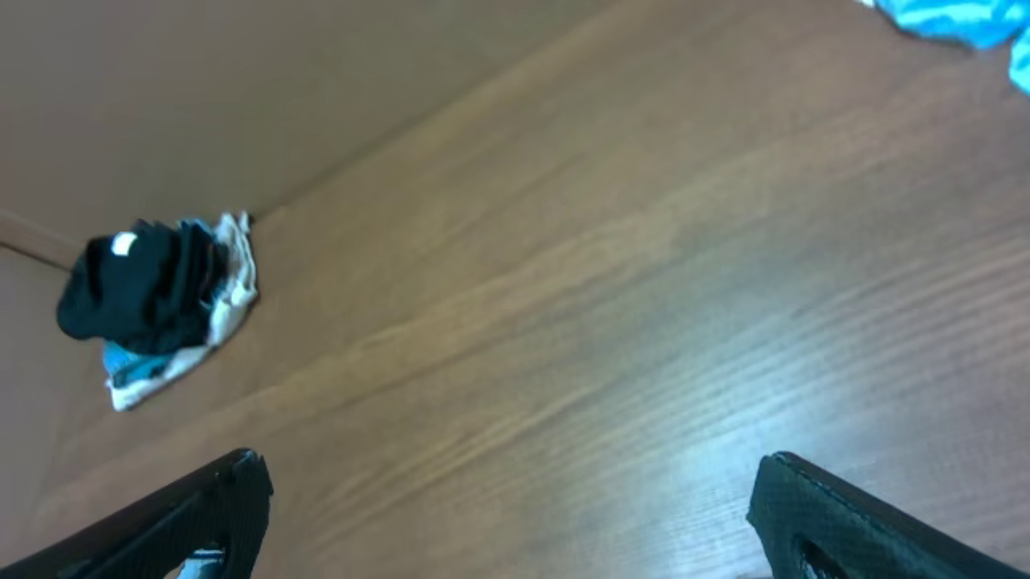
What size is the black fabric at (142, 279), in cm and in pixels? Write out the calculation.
Real span ≈ 19.6 cm
Endpoints: (126, 348), (156, 223)
Span in the image = √((156 − 126)² + (348 − 223)²) = 129 px
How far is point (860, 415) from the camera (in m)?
0.351
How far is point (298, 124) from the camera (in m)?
0.816
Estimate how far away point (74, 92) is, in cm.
72.8
